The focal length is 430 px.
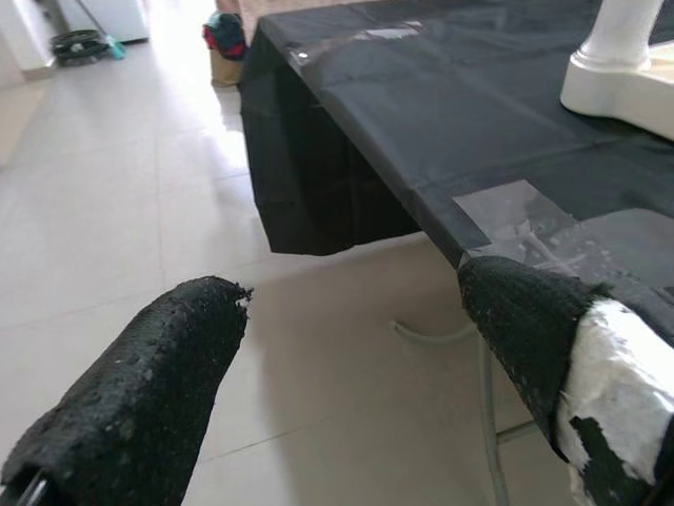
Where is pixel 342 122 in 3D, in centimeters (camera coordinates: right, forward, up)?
(0.2, 39.0, 11.5)

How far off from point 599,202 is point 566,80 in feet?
0.53

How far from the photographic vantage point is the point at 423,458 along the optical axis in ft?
2.63

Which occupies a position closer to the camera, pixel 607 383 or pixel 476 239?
pixel 607 383

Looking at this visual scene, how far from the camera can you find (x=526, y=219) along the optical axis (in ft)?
0.79

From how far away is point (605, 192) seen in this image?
10.18 inches

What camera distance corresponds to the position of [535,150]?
11.85 inches

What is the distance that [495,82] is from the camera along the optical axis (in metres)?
0.40

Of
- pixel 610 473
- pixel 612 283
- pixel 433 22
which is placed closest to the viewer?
pixel 610 473

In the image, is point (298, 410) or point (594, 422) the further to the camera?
point (298, 410)

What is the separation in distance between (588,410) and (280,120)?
2.560 feet

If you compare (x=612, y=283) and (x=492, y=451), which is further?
(x=492, y=451)

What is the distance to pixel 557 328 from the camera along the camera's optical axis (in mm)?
70

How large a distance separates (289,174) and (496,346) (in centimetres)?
81.0

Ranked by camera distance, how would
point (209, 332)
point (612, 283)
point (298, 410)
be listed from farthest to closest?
point (298, 410) > point (612, 283) > point (209, 332)

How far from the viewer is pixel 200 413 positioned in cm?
7.7

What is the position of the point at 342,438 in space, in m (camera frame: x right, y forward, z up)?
(0.003, 0.837, -0.368)

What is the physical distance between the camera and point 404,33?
53.3 cm

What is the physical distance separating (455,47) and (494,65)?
2.71 inches

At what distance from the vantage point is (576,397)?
0.215 feet

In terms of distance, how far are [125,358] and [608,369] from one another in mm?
70

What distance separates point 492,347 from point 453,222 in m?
0.17

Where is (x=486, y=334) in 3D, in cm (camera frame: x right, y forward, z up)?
(3.2, 9.3, -1.8)
